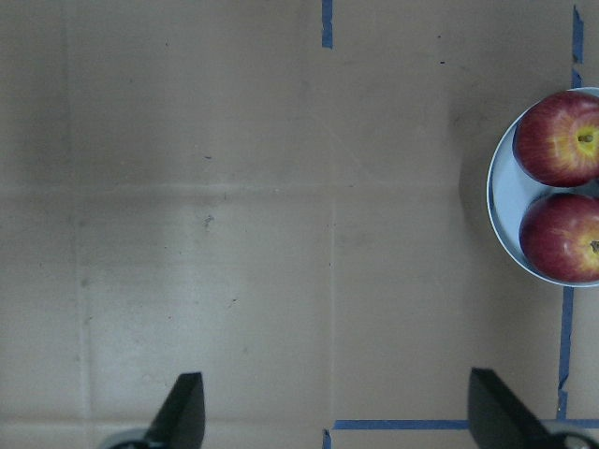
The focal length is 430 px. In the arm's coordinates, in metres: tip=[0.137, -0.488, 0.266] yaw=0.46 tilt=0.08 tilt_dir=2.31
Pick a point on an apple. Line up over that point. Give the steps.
Apple: pixel (556, 139)
Where the gripper would land: (321, 278)
Error right in the picture: about 0.187 m
Error up in the picture: about 0.119 m
Picture right, in the arm's axes = (cos(yaw), sin(yaw)) = (cos(0.46), sin(0.46)) = (0.896, 0.444)
Picture up, in the arm's axes = (-sin(yaw), cos(yaw)) = (-0.444, 0.896)
Move = error right * picture right + error up * picture up = 0.187 * (0.896, 0.444) + 0.119 * (-0.444, 0.896) = (0.115, 0.190) m
New position = tip + move = (0.137, -0.488) + (0.115, 0.190) = (0.252, -0.298) m
Distance to move = sqrt(0.115^2 + 0.190^2) = 0.222 m
Already lined up (within 0.02 m)? 0.222 >= 0.02, so no
